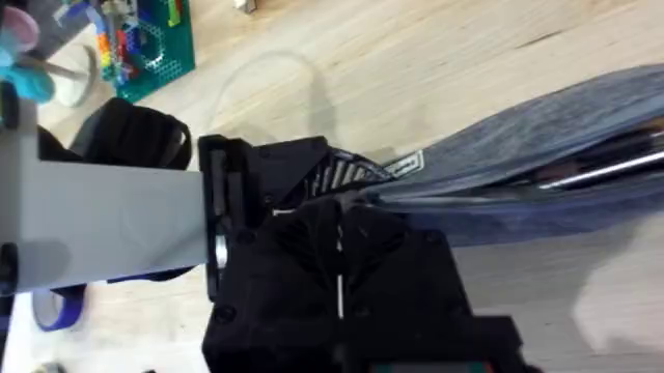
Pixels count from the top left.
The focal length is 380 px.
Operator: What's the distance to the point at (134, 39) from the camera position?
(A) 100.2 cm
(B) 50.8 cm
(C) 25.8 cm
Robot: (B)
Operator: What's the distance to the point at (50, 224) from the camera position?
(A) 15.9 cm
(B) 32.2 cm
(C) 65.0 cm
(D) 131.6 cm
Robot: (A)
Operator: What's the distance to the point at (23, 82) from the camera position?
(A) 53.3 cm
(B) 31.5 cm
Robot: (A)
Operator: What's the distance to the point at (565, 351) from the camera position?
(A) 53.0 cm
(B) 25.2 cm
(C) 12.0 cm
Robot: (B)
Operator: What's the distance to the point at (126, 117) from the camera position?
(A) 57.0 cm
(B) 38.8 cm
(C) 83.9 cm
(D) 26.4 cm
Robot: (D)
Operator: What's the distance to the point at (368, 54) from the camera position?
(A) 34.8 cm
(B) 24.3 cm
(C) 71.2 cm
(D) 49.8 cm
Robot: (A)
